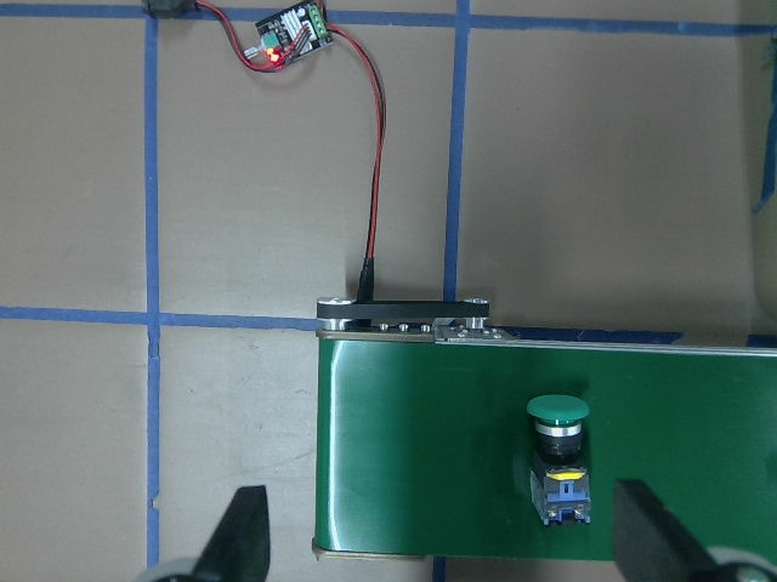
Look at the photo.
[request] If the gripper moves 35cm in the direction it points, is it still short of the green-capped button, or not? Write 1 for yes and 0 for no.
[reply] 0
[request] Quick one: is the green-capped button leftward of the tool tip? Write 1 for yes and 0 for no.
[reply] 0
